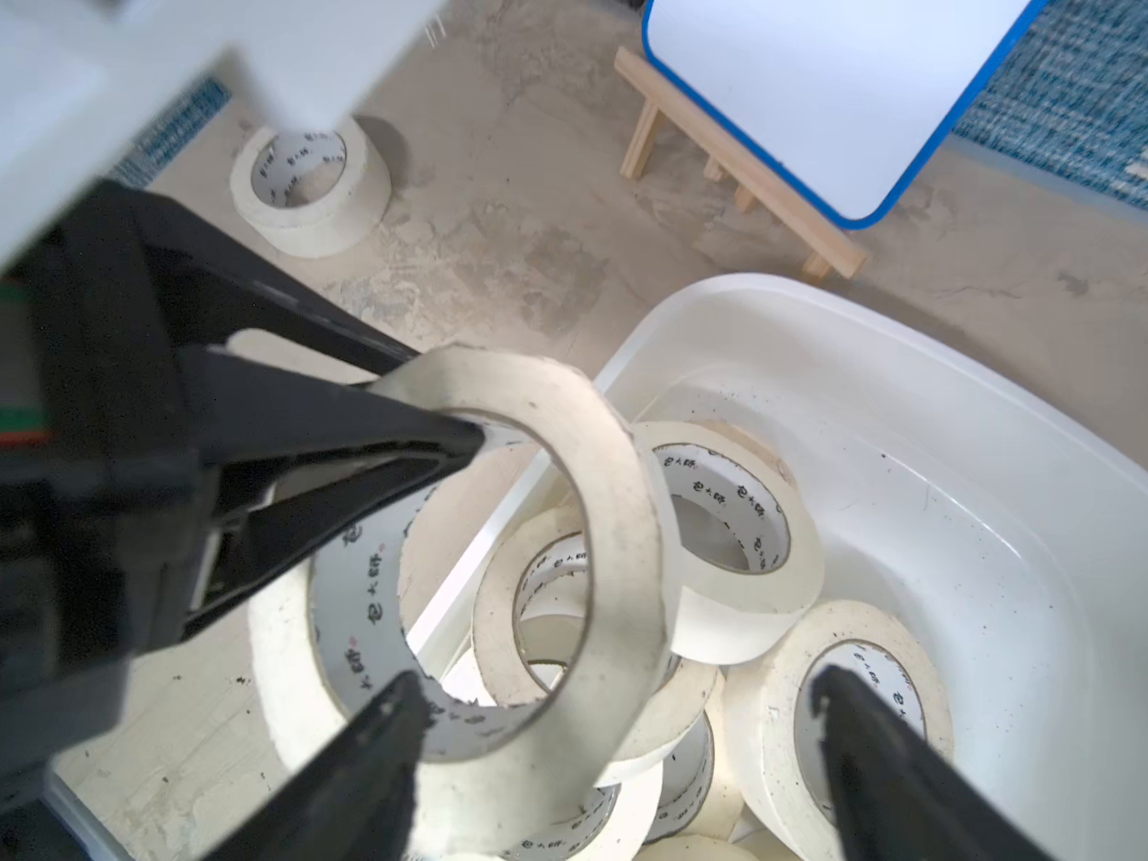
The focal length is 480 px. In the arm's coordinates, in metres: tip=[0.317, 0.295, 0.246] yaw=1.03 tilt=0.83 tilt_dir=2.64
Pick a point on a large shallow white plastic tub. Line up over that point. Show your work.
Large shallow white plastic tub: pixel (1073, 596)
Where the gripper would land: (632, 693)
Error right in the image ≈ 0.261 m
Error up in the image ≈ 0.030 m
Image right, in the arm's axes = (cos(yaw), sin(yaw)) = (cos(1.03), sin(1.03)) = (0.515, 0.857)
Image up, in the arm's axes = (-sin(yaw), cos(yaw)) = (-0.857, 0.515)
Move = error right × image right + error up × image up = 0.261 × (0.515, 0.857) + 0.030 × (-0.857, 0.515) = (0.109, 0.239) m
Target = tip + move = (0.317, 0.295) + (0.109, 0.239) = (0.426, 0.534) m
Length of the move = √(0.109² + 0.239²) = 0.263 m
Lined up already (within 0.02 m)? 0.263 ≥ 0.02, so no
